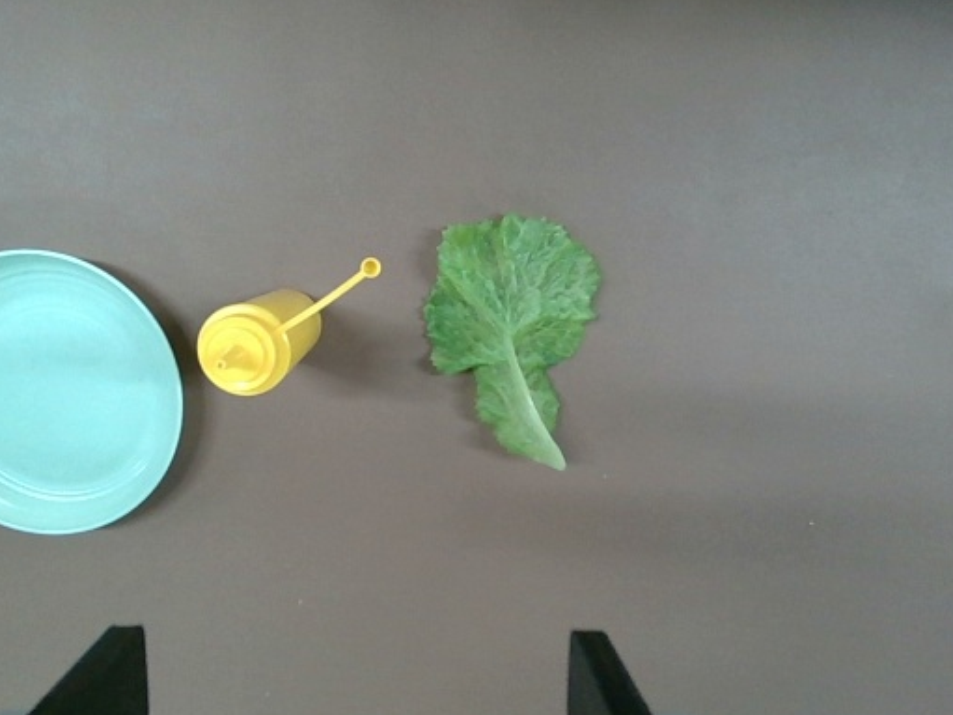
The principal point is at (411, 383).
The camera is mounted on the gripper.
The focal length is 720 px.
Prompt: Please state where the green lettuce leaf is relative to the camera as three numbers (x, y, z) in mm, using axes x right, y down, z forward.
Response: 65, -44, 477

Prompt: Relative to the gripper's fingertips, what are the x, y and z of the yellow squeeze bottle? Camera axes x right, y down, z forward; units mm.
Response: -67, -79, 189

